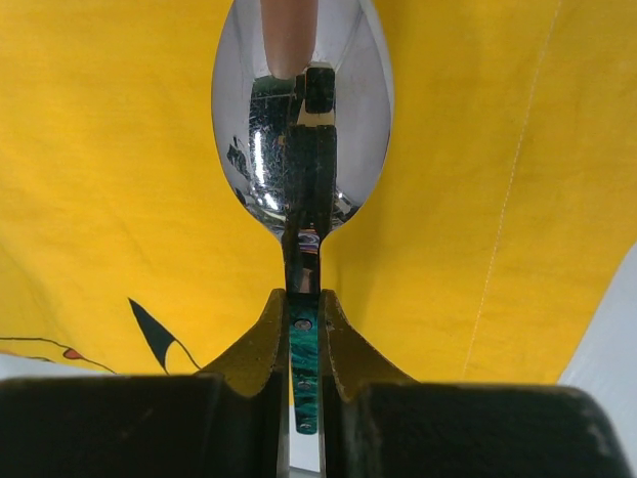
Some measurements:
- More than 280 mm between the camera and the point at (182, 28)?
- No.
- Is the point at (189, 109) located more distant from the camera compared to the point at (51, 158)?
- No.
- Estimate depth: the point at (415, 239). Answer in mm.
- 154 mm.
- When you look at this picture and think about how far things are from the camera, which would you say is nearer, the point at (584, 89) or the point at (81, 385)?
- The point at (81, 385).
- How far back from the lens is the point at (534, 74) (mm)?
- 113 mm.
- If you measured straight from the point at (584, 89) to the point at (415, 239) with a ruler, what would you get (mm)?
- 70 mm.
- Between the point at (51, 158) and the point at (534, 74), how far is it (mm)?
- 183 mm.
